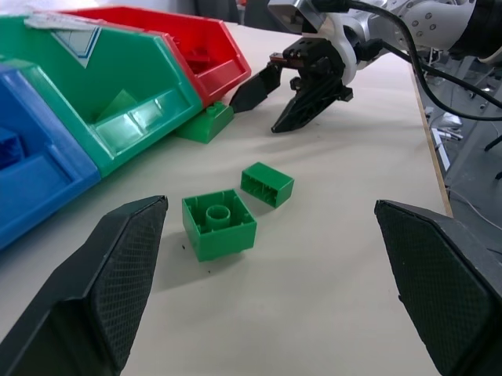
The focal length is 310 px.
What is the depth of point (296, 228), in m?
0.20
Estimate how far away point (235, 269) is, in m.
0.17
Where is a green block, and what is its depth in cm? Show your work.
Position in the image: (218, 222)
Opposite edges: (211, 193), (228, 254)
Span in the image = √((228 − 211)² + (254 − 193)²) = 63 px
True span ≈ 3.6 cm
Distance from the camera = focal length × true span / span in the image = 310 × 3.6 / 63 = 17.7 cm
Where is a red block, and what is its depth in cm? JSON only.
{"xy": [194, 38], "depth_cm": 36.7}
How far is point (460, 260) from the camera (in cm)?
6.3
